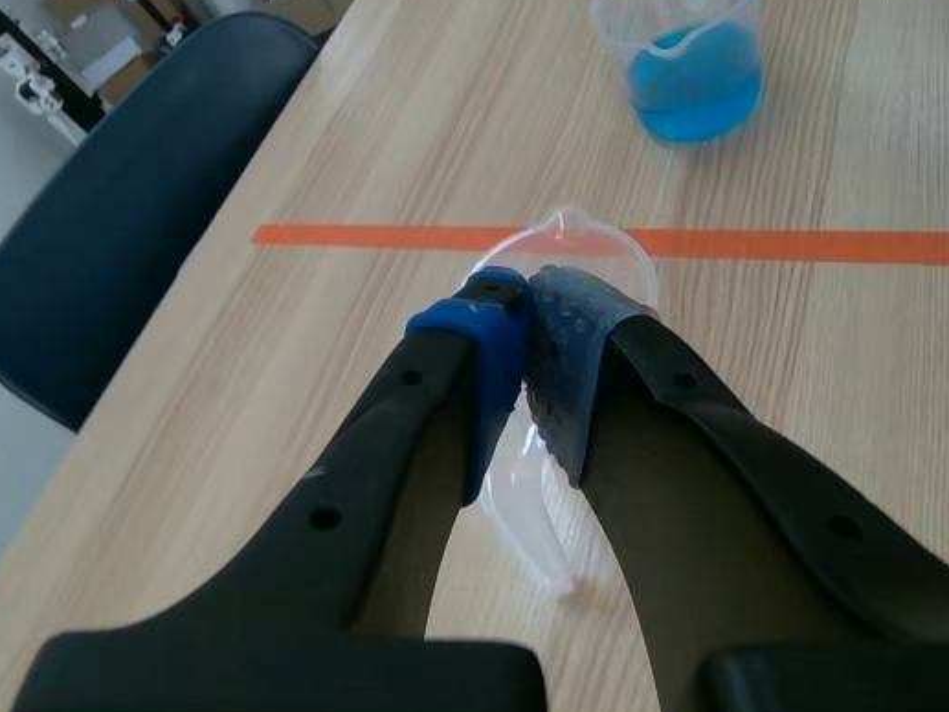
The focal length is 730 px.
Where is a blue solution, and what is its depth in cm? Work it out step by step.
Position in the image: (694, 96)
Edge pixels: (638, 109), (760, 64)
Size in pixels = √((760 - 638)² + (109 - 64)²) = 130 px
Real size ≈ 7.0 cm
Depth = focal length · real size / size in pixels = 730 · 7.0 / 130 = 39.3 cm
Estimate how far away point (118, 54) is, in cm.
209.5
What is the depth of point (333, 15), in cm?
213.2
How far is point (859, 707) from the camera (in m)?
0.038
